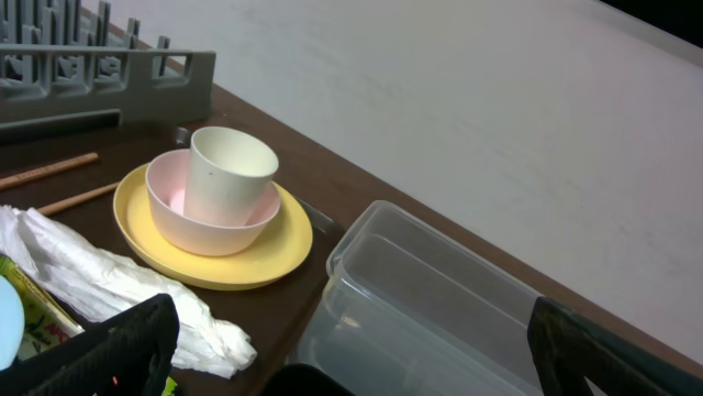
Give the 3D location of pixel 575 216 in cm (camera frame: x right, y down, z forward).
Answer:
(35.7, 3.1, 55.8)

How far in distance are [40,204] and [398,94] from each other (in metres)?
0.472

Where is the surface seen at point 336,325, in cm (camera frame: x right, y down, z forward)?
(-0.8, 8.3, 23.1)

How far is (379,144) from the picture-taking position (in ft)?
2.024

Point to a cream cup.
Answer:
(225, 165)

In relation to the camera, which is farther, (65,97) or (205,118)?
(205,118)

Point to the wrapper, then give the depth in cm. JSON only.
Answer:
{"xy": [110, 279], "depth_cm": 24.4}

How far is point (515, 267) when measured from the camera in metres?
0.578

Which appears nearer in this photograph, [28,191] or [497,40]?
[28,191]

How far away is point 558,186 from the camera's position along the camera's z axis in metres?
0.550

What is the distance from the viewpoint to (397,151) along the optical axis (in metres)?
0.611

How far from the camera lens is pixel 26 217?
0.242 meters

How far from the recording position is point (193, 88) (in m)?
0.485

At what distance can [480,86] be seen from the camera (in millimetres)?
534

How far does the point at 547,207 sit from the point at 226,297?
0.505m

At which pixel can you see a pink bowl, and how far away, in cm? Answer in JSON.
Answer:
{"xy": [207, 237], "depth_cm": 29.0}

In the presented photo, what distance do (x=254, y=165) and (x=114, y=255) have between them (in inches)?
5.17

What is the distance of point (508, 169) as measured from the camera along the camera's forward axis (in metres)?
0.565

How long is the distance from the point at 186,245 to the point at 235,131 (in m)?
0.110

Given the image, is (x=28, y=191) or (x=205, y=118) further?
(x=205, y=118)
